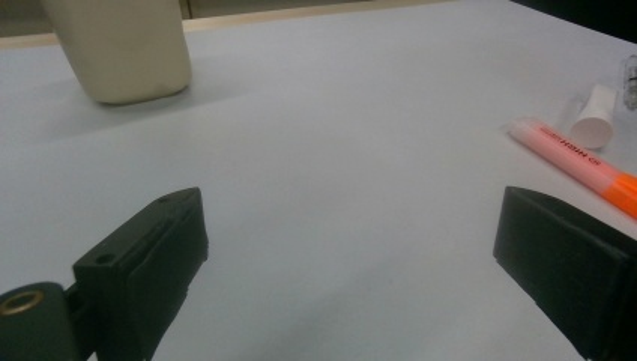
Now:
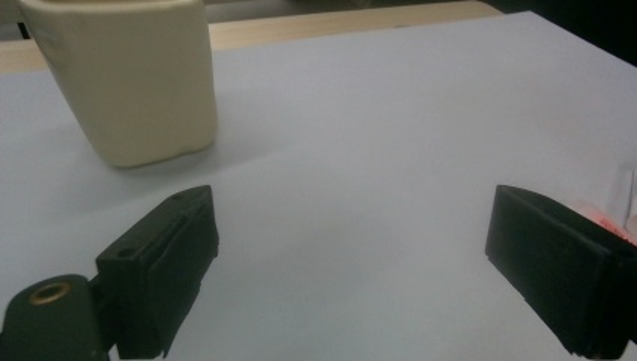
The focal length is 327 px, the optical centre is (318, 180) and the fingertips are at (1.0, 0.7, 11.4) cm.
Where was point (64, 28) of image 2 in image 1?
out of view
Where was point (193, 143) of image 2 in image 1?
[168, 83]
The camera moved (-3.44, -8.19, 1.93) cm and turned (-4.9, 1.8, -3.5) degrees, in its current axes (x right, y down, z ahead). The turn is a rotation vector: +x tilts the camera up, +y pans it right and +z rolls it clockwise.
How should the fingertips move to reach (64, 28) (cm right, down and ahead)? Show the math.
In image 1: out of view, so can't triangulate
Estimated depth ≈ 15.1 cm
Right of the camera ≈ -11.9 cm
Down from the camera ≈ -7.1 cm
Offset = (right, down, depth) − fingertips = (-11.9, -7.1, 15.1) − (1.0, 0.7, 11.4) = (-12.9, -7.8, 3.7) cm
Is that point where the fingertips would close? no
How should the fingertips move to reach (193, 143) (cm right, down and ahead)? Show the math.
In image 1: (168, 83)
Lens distortion: small
Without the rotation = (168, 83) rotated by (4.9, -1.8, 3.5) degrees = (158, 40)
Parallax in y = 40 − 143 = -103 px
Pixels from centre = 40 − 180 = -140 px
Depth = (focal length × move down − pixels from centre × move ahead) ÷ parallax = (327 × (-8.19) − (-140) × 1.93) ÷ (-103) = (-2678.13 − (-270.2)) ÷ (-103) = -2407.93 ÷ (-103) = 23.4 cm
Right of the camera ≈ -9.1 cm
Down from the camera ≈ -2.7 cm
Offset = (right, down, depth) − fingertips = (-9.1, -2.7, 23.4) − (1.0, 0.7, 11.4) = (-10.1, -3.4, 12.0) cm
Is that point where the fingertips would close? no
